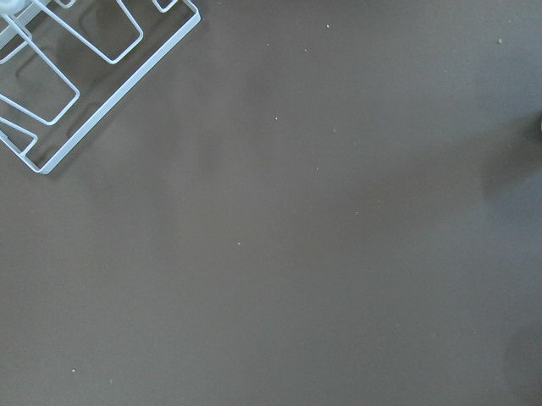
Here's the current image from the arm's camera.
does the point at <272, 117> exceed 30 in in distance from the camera No
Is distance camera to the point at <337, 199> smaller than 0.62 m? Yes
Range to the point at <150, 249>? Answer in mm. Approximately 393 mm
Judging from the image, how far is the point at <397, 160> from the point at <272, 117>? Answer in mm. Approximately 135 mm
